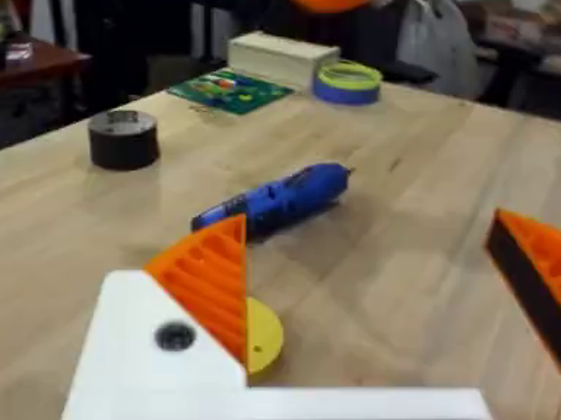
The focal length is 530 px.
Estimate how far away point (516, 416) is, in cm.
36.6
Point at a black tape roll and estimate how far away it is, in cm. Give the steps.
Location: (123, 129)
Endpoints: (89, 143), (156, 136)
Apparent span = sqrt((156 - 89)**2 + (143 - 136)**2) = 67 px
Physical span ~ 8.0 cm
Distance = focal length * physical span / apparent span = 530 * 8.0 / 67 = 63.3 cm
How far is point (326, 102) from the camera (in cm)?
89.4
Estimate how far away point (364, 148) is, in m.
0.745
